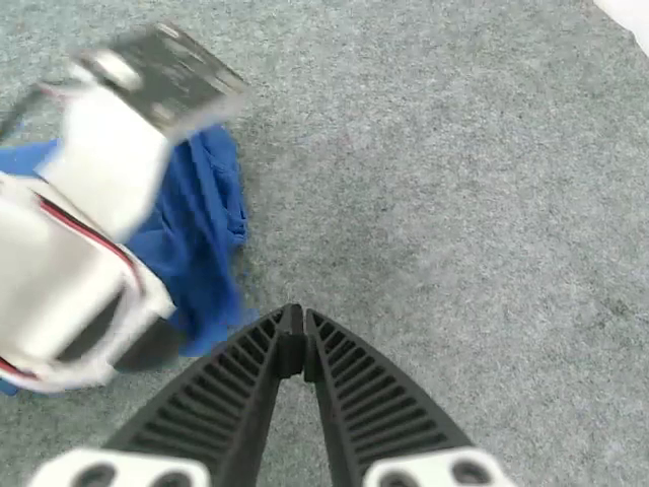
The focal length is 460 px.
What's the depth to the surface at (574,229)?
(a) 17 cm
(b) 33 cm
b

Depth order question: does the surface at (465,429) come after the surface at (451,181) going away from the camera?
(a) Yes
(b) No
b

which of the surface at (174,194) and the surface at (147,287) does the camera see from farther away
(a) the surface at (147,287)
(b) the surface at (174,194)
b

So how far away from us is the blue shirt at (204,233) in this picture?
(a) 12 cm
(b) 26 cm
b

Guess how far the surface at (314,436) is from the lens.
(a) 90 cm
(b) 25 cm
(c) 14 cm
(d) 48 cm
b

